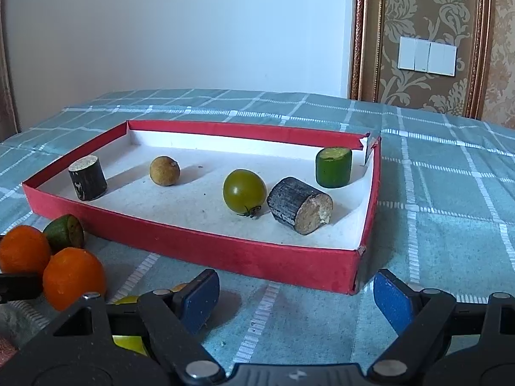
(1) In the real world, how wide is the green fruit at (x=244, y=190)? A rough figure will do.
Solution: 3 cm
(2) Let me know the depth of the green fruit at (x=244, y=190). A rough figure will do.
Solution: 24 cm
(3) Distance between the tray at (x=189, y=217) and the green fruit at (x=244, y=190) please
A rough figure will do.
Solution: 5 cm
